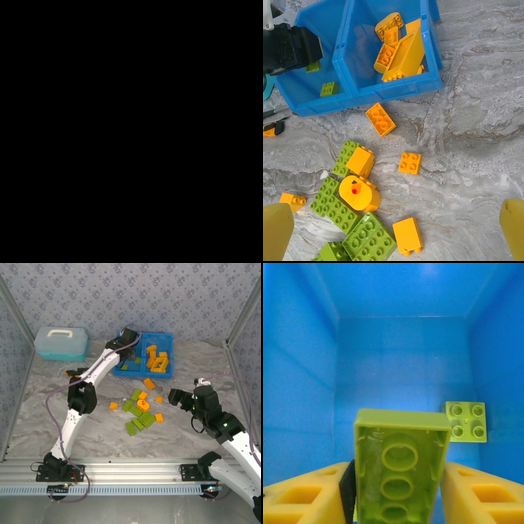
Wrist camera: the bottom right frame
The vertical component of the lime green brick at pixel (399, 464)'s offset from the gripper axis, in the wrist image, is 13 millimeters up.
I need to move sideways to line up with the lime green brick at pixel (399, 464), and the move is 1 millimeter right.
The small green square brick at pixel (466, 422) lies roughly 93 millimeters from the fingertips.
